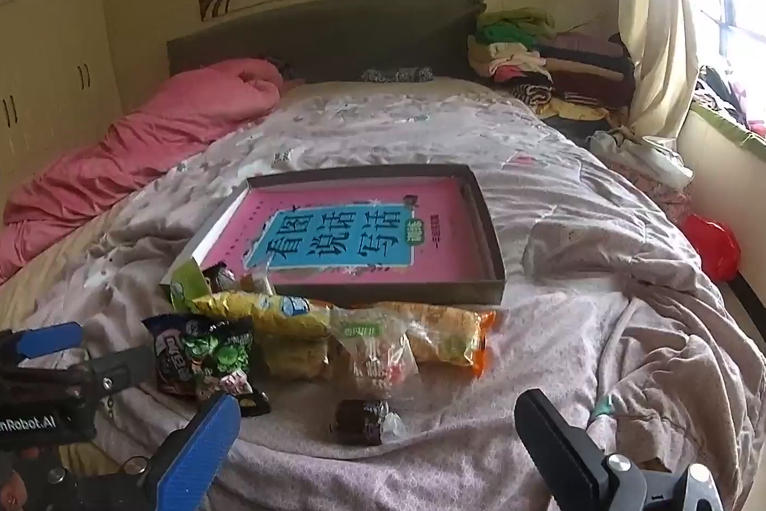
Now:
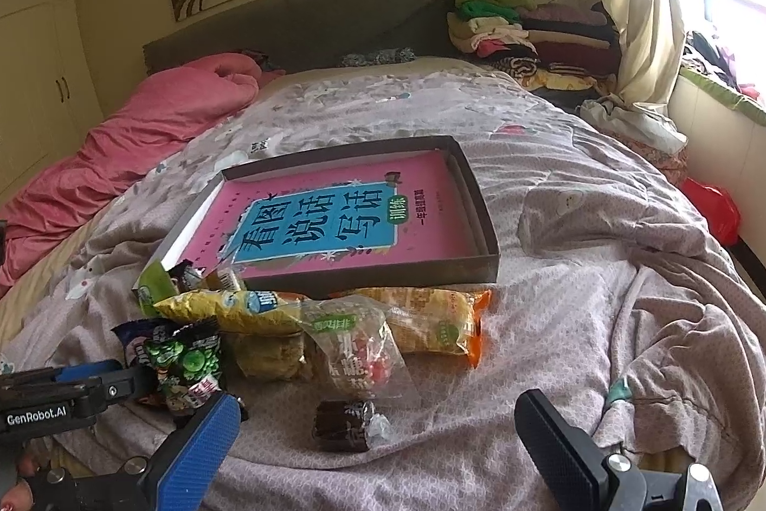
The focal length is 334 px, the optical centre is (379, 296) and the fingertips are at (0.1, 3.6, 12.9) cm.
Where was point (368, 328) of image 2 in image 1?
[391, 336]
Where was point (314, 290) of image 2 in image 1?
[338, 300]
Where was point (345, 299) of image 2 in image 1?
[370, 310]
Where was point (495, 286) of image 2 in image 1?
[500, 308]
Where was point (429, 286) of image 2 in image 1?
[442, 304]
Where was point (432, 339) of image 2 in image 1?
[443, 350]
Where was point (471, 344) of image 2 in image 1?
[476, 357]
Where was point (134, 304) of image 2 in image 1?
[161, 298]
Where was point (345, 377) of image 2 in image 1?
[367, 378]
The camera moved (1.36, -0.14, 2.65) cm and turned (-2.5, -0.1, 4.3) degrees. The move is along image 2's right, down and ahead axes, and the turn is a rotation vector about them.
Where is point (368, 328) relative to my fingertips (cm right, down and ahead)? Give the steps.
Match in image 1: (391, 336)
Lens distortion: small
With the camera's turn undone = (391, 336) rotated by (2.5, 0.1, -4.3) degrees = (394, 320)
Shift in x = 394 - 368 = 26 px
Pixels from centre = 394 - 379 = 15 px
Depth = (focal length · move right - pixels from centre · move ahead) / shift = (334 · 1.36 - 15 · 2.65) / 26 = (454.24 - 39.75) / 26 = 414.49 / 26 = 15.9 cm
Right of the camera = (x - centre x) · depth / focal length = (368 - 379) · 15.9 / 334 = -0.5 cm
Down from the camera = (y - centre y) · depth / focal length = (328 - 296) · 15.9 / 334 = 1.5 cm
From the fingertips = (right, down, depth) - fingertips = (-0.5, 1.5, 15.9) - (0.1, 3.6, 12.9) = (-0.6, -2.1, 3.0) cm
Is that point where the fingertips would close? no
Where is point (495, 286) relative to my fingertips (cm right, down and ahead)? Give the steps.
Match in image 1: (500, 308)
Lens distortion: small
With the camera's turn undone = (500, 308) rotated by (2.5, 0.1, -4.3) degrees = (501, 284)
Shift in x = 501 - 495 = 6 px, too small to triangulate
Depth ≈ 21.1 cm
Right of the camera ≈ 7.7 cm
Down from the camera ≈ -0.7 cm
From the fingertips = (right, down, depth) - fingertips = (7.7, -0.7, 21.1) - (0.1, 3.6, 12.9) = (7.6, -4.3, 8.2) cm
Is that point where the fingertips would close? no
